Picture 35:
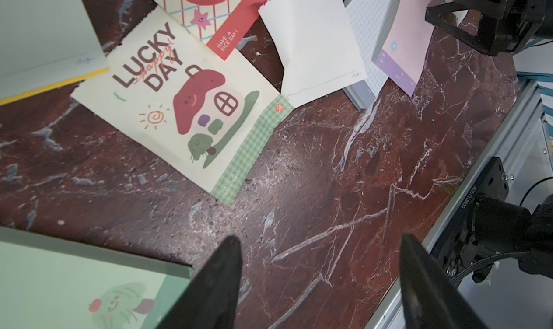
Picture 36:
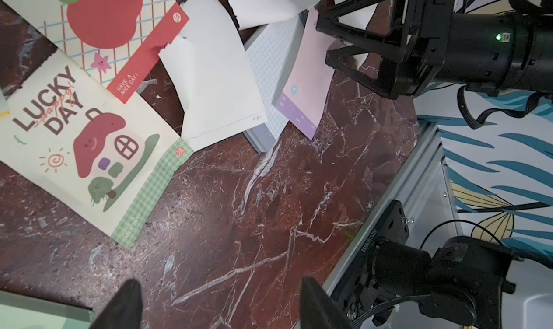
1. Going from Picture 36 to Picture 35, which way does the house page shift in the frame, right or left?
right
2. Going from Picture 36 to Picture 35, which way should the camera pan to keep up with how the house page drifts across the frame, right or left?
right
